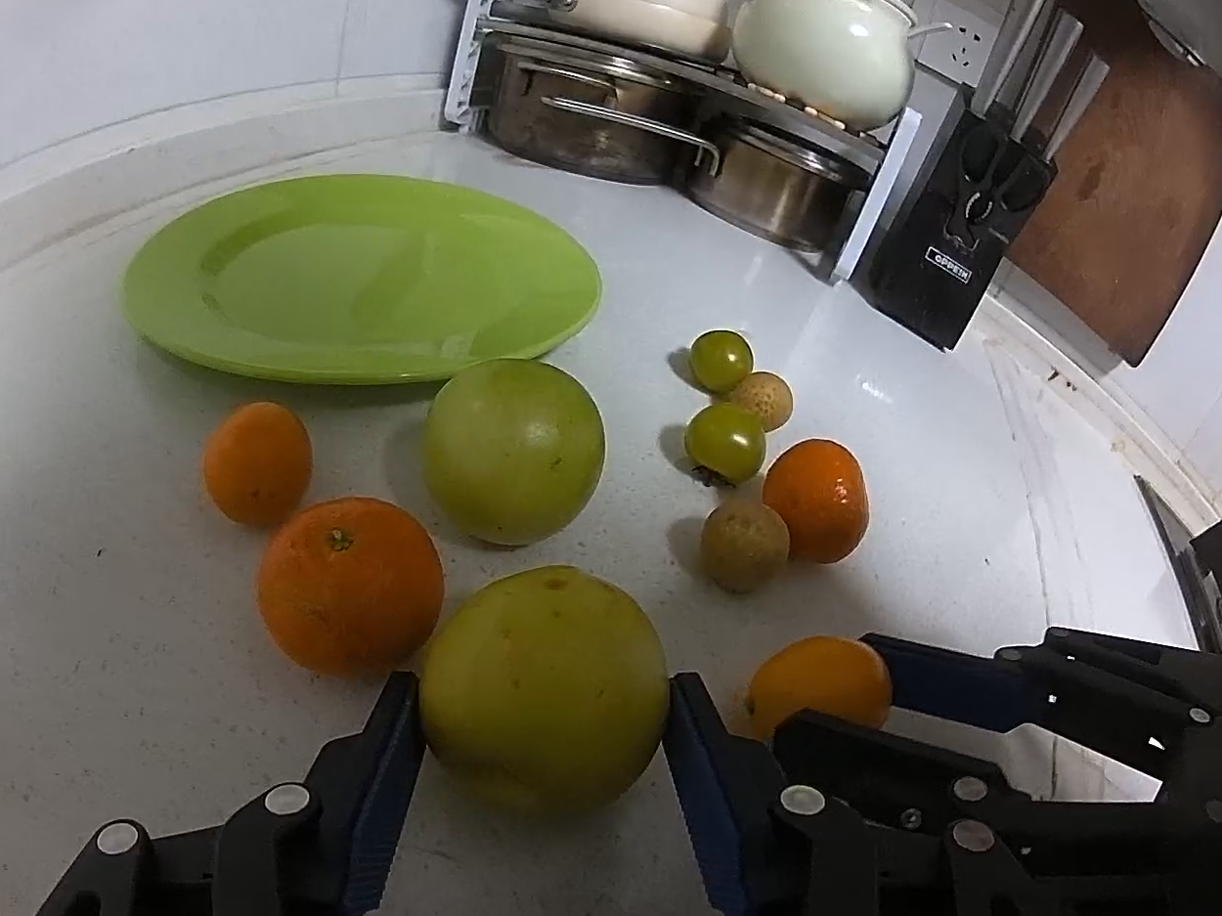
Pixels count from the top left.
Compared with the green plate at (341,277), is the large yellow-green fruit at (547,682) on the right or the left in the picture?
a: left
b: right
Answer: b
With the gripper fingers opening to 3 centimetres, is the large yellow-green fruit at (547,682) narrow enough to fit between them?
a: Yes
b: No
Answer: b
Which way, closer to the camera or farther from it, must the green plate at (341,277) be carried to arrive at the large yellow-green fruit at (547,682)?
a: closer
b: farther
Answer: a
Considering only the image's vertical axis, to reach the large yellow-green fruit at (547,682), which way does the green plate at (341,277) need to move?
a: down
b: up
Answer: a
